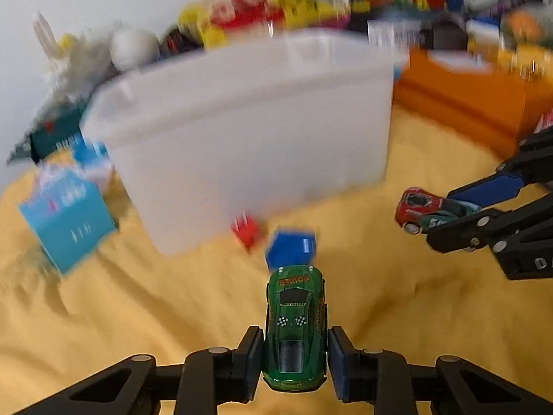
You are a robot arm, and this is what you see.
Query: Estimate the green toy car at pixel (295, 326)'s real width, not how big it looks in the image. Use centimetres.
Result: approx. 2.5 centimetres
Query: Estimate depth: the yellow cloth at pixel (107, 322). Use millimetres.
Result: approx. 246 millimetres
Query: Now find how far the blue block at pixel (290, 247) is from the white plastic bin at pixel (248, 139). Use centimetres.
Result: approx. 8.9 centimetres
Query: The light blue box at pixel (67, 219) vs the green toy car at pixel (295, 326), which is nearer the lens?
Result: the green toy car
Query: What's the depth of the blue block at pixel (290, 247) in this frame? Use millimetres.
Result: approx. 268 millimetres
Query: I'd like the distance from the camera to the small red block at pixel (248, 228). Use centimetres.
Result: approx. 28.8 centimetres
